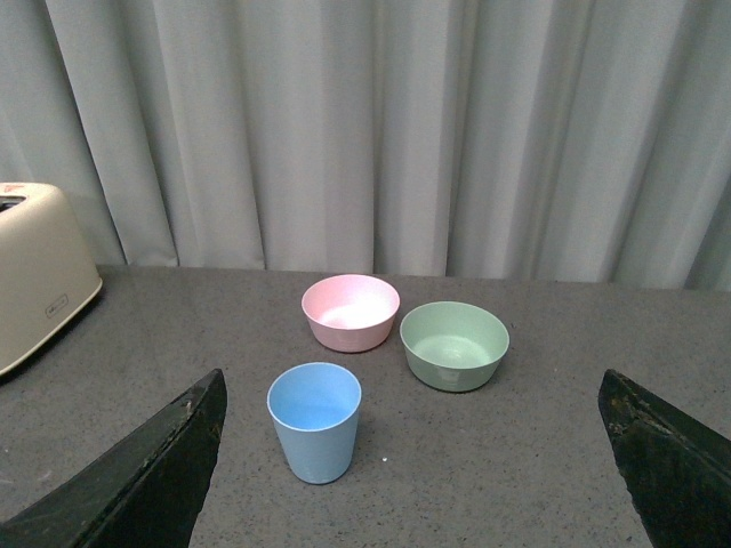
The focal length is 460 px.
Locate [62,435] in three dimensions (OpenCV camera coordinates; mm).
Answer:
(-297, 153, 440)

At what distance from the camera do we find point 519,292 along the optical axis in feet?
2.179

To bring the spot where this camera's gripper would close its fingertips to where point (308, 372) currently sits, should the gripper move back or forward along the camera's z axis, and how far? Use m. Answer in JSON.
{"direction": "forward", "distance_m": 0.305}

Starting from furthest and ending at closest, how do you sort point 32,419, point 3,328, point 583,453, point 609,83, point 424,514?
point 609,83
point 3,328
point 32,419
point 583,453
point 424,514

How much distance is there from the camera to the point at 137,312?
2.023 ft

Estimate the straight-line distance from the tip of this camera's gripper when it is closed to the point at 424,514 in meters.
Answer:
0.319

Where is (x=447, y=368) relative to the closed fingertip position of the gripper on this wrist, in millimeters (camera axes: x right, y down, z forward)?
(74, 67, 359)

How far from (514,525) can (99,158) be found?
2.126 ft

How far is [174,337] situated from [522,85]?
537 millimetres

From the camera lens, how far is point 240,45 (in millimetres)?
556

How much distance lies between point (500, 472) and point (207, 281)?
0.486 m

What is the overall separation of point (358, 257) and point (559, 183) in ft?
1.021

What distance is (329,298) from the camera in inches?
24.05

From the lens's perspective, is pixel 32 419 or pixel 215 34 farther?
pixel 215 34

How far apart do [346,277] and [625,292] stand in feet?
1.343

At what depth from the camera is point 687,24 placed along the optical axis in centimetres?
52.2

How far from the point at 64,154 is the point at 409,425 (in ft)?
1.910

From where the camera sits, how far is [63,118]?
59.7 centimetres

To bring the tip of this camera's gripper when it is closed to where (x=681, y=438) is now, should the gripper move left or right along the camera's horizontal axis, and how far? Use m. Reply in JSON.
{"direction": "right", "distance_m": 0.046}

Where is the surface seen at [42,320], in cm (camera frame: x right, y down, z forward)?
(-38.6, 4.9, 53.8)

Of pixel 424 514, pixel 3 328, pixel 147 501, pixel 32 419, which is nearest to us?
pixel 147 501

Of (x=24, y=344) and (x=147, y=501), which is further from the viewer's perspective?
(x=24, y=344)

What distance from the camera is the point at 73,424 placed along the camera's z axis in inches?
17.80

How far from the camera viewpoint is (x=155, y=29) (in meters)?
0.542

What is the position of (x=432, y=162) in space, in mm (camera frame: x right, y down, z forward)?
(87, -154, 599)

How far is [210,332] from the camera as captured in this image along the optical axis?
57.7 centimetres

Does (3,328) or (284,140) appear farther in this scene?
(284,140)
